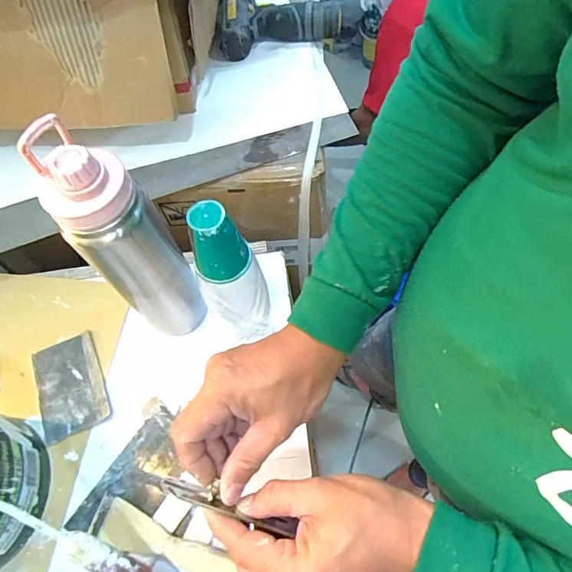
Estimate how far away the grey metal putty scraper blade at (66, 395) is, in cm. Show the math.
Edges: (57, 343), (82, 431)
True size ≈ 10.8 cm
Size in the image = √((82 - 57)² + (431 - 343)²) = 91 px
Focal length ≈ 440 px
Depth = focal length × true size / size in the image = 440 × 10.8 / 91 = 52.2 cm
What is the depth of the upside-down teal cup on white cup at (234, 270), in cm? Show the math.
Edges: (199, 201), (253, 341)
True size ≈ 14.7 cm
Size in the image = √((253 - 199)² + (341 - 201)²) = 150 px
Depth = focal length × true size / size in the image = 440 × 14.7 / 150 = 43.1 cm
